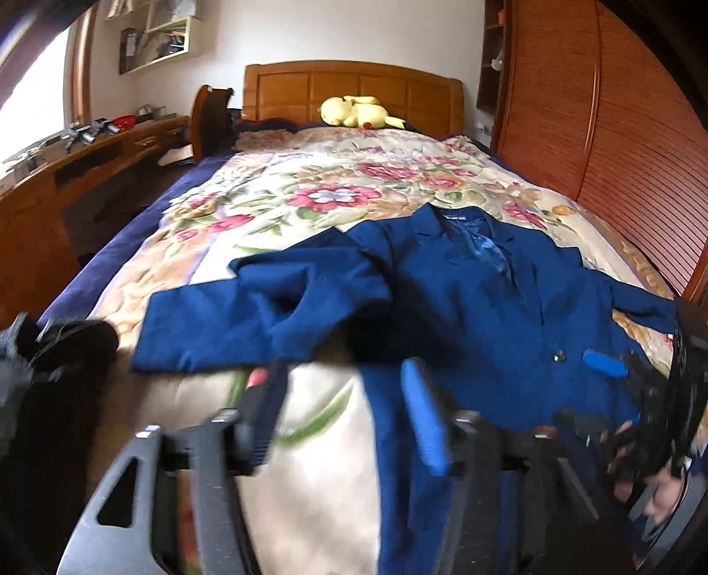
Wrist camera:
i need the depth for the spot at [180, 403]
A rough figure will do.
0.20 metres.
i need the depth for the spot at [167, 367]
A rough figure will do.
0.21 metres.
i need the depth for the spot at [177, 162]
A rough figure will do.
1.03 metres.
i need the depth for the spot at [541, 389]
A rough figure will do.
0.21 metres.
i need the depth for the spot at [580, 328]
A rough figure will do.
0.27 metres.
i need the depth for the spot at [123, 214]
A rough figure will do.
0.76 metres.
